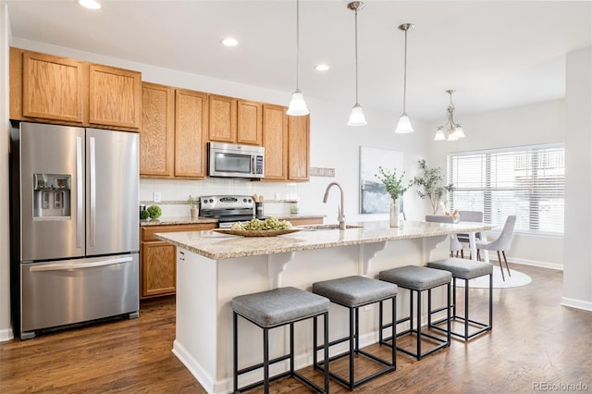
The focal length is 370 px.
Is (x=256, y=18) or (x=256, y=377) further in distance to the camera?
(x=256, y=18)

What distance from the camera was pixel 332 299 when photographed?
2.33m

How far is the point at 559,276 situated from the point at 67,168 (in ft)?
20.3

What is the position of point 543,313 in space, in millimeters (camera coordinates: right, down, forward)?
(2427, 1139, 3582)

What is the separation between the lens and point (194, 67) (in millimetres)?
4293

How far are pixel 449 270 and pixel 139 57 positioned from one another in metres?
3.78

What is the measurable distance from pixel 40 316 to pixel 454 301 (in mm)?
3620

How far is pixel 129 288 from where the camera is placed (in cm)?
340

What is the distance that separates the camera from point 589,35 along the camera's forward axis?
339cm

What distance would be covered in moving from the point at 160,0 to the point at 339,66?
6.81 ft

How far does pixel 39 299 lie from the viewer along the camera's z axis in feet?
9.77

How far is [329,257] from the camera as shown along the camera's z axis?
8.77 feet

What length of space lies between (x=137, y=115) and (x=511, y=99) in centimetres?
542

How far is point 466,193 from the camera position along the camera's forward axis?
23.0ft

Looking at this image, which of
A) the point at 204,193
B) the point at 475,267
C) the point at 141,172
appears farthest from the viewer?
the point at 204,193

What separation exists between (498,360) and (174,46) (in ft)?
12.8

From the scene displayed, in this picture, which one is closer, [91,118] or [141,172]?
[91,118]

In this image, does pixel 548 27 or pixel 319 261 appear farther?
pixel 548 27

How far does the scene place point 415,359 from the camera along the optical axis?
2.59 meters

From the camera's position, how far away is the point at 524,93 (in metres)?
5.39

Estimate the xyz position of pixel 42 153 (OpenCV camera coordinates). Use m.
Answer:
(-2.07, -0.35, 2.98)

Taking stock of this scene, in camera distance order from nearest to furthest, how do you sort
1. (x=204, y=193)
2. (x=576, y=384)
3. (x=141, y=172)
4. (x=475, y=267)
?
(x=576, y=384), (x=475, y=267), (x=141, y=172), (x=204, y=193)

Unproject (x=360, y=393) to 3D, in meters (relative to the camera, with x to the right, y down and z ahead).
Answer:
(0.38, 1.15, 2.14)
